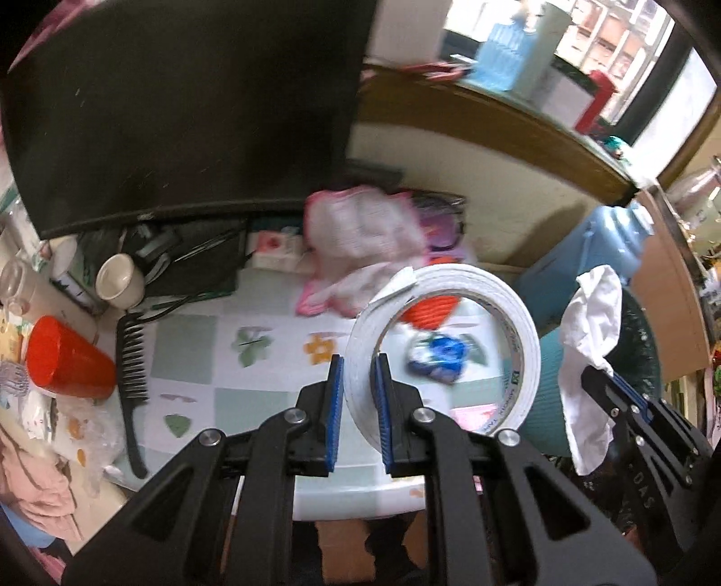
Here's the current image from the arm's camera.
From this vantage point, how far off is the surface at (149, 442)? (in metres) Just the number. 0.253
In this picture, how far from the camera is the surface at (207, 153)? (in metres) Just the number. 0.242
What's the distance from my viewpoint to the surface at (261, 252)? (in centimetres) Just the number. 35.4
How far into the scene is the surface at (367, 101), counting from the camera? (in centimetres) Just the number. 30.2
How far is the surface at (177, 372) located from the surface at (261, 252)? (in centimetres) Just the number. 20.4
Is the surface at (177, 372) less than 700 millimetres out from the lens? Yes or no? Yes
